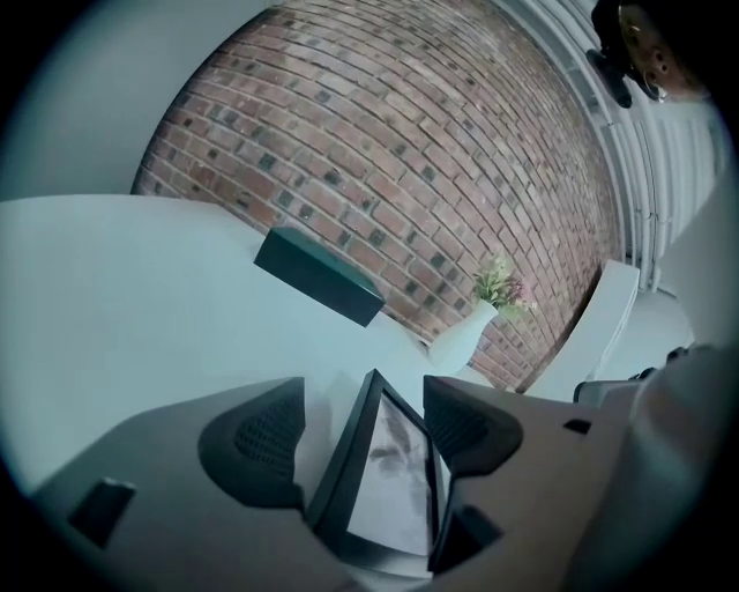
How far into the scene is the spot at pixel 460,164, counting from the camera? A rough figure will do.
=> ~435 millimetres.
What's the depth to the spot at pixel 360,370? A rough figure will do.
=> ~233 millimetres.
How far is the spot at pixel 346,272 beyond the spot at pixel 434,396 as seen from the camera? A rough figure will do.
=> ~280 millimetres.
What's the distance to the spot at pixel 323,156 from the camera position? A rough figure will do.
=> ~391 millimetres.
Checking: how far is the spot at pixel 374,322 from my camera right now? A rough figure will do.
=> ~435 millimetres.
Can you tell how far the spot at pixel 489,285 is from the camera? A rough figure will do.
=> ~370 millimetres.
